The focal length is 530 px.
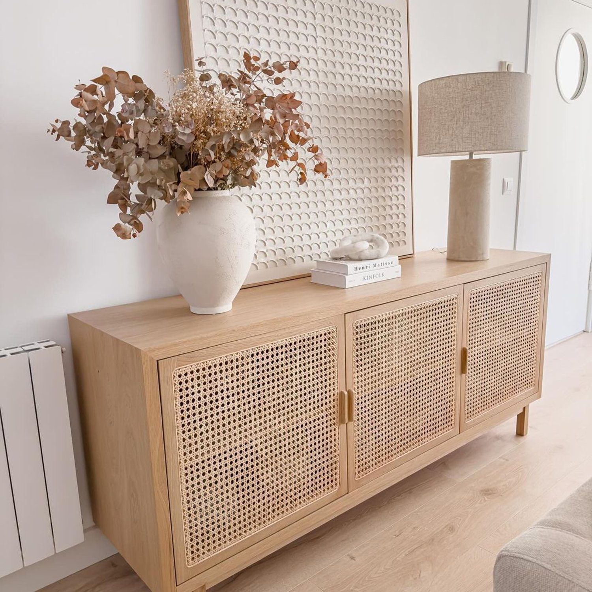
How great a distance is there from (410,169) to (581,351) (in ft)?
6.67

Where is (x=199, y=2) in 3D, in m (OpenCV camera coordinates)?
(-0.28, -0.85, 1.54)

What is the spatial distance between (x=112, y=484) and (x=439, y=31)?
7.35 feet

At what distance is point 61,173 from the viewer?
56.1 inches

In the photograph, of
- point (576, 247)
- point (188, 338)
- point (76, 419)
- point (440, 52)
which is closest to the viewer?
point (188, 338)

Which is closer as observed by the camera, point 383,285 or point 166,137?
point 166,137

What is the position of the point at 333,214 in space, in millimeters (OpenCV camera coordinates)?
(139, -302, 1973)

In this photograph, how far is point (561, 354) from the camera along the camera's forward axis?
11.2 feet

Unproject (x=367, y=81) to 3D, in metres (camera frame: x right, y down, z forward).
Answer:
(0.27, -0.82, 2.02)

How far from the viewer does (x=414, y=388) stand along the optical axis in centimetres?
177

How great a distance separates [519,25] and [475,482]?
7.63 feet

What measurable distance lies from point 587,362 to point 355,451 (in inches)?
90.3

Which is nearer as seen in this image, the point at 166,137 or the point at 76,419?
the point at 166,137

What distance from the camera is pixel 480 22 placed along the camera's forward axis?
2.56m

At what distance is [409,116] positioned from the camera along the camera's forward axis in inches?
87.1

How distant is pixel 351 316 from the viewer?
4.95 ft

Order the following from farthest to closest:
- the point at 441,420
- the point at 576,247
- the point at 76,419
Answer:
1. the point at 576,247
2. the point at 441,420
3. the point at 76,419

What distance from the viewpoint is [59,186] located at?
1424mm

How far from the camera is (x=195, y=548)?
129 centimetres

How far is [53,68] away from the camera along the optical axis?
4.52ft

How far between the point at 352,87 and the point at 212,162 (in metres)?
0.94

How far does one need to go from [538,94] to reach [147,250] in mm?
2520

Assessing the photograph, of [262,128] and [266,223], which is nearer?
[262,128]
